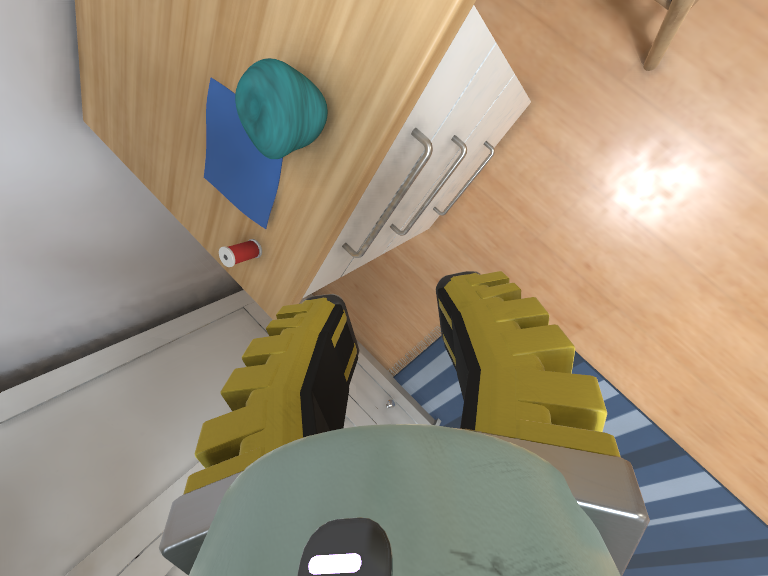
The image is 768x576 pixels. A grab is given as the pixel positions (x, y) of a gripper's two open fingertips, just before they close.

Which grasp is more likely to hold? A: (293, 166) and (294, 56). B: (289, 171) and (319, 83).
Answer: A

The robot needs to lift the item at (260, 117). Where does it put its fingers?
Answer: [[283, 54], [285, 163]]

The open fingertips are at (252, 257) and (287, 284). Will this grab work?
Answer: No

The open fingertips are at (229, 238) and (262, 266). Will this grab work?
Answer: Yes

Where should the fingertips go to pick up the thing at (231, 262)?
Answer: [[239, 234], [252, 267]]

